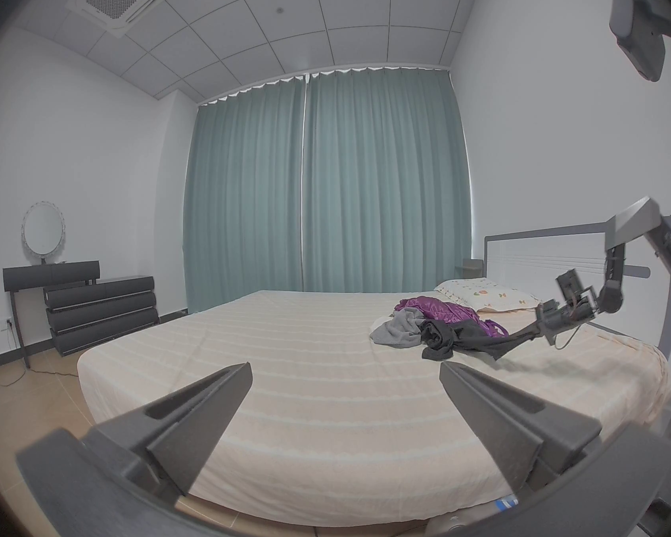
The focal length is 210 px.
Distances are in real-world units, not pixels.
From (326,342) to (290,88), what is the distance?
272.2 cm

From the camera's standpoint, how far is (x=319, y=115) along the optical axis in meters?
1.891

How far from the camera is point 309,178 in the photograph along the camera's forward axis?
1962 mm

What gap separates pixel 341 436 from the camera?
30.9 centimetres

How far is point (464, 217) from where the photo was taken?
5.754 feet

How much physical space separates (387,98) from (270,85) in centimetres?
144.4

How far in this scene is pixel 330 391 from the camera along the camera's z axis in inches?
17.55

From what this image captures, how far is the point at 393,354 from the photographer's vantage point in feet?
1.993

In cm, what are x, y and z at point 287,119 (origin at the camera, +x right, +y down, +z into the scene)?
(-55.3, -165.3, 195.0)

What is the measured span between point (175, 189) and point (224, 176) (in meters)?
0.691

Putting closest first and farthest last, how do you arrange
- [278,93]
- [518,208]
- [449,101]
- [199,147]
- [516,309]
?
[516,309] < [518,208] < [449,101] < [278,93] < [199,147]

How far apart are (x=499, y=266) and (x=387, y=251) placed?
983 mm

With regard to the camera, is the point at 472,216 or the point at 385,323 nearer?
the point at 385,323

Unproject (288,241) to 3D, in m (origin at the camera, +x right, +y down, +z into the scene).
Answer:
(-0.472, -0.276, 2.046)

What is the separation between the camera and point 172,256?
83.09 inches

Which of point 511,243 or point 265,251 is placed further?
point 265,251

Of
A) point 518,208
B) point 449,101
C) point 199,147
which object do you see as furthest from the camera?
point 199,147

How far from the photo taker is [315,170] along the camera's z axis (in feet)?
6.380

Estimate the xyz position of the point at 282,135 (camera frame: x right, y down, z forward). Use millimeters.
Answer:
(-592, -1446, 1973)

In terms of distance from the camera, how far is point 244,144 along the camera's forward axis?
6.745 feet

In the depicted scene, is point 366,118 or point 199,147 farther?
point 199,147

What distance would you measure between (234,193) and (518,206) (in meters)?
2.619

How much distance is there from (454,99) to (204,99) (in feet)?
10.389
